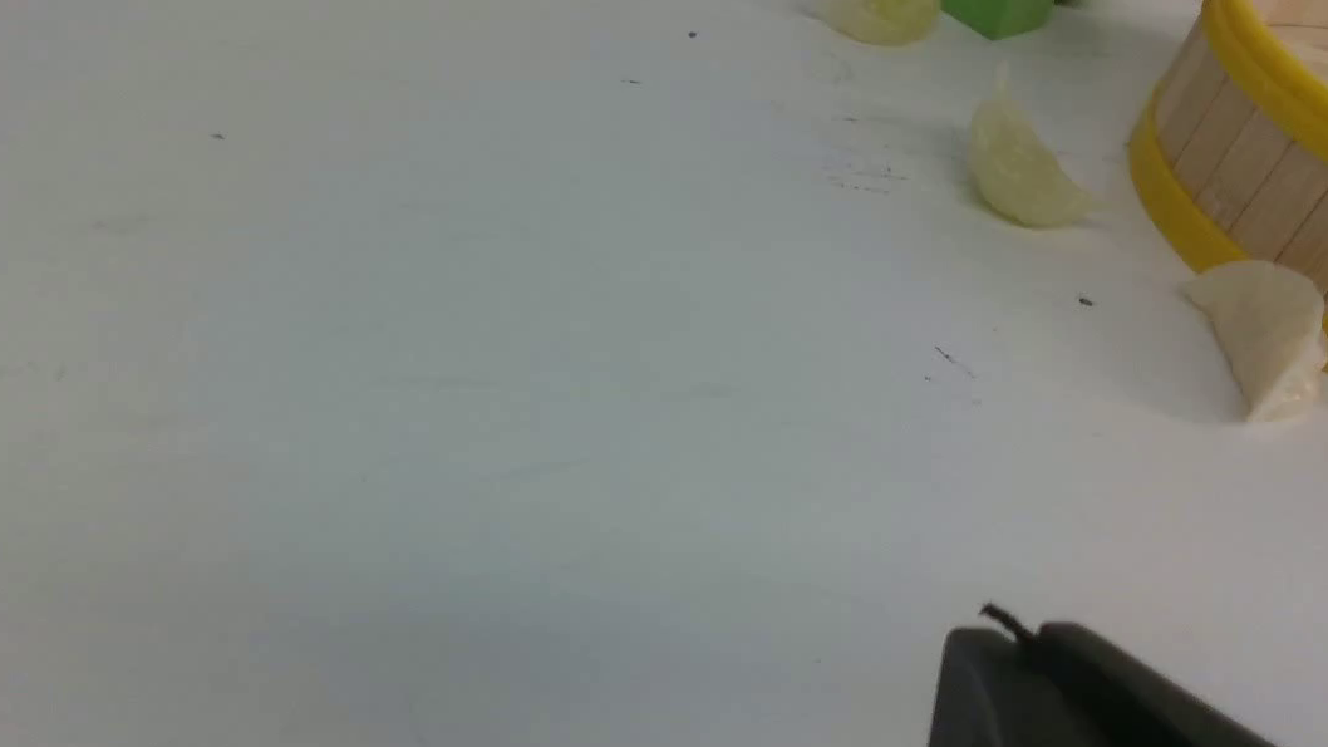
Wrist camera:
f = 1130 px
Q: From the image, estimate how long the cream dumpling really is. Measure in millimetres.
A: ~49 mm
